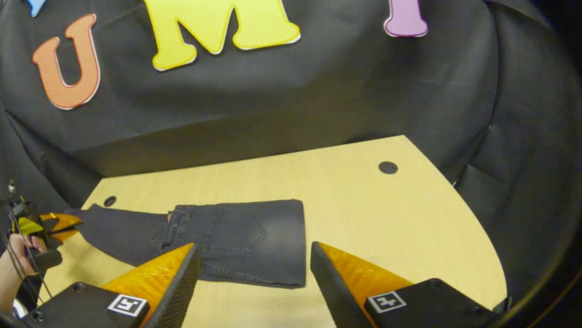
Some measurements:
| pixel of the jeans | x=230, y=242 |
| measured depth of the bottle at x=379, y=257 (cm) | no bottle in view |
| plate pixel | not in frame |
| depth reading for the surface at x=181, y=37 (cm) | 40.7 |
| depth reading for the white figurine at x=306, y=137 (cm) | no white figurine in view |
